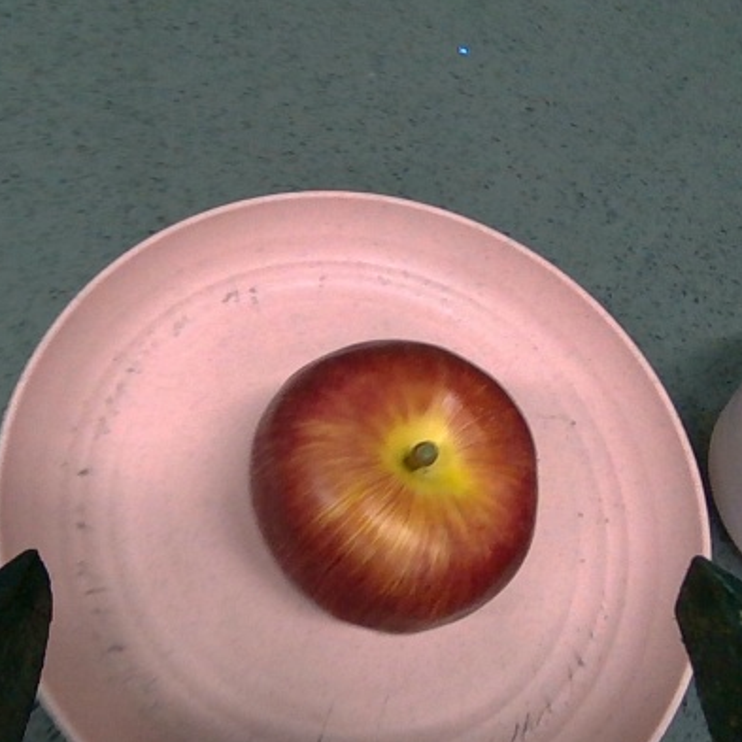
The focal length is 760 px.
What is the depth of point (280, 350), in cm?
27.2
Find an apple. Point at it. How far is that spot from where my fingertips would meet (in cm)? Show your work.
Where the fingertips would meet: at (363, 582), depth ≈ 10.2 cm
Apple: at (391, 452), depth ≈ 18.5 cm
Forward = object depth − fingertip depth = 18.5 − 10.2 = 8.3 cm
Right of the fingertips ≈ 1.5 cm
Down from the fingertips ≈ -1.7 cm
Total distance = √(forward² + right² + down²) = √(8.3² + 1.5² + (-1.7)²) = 8.6 cm
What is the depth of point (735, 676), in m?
0.089
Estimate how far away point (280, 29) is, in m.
0.361
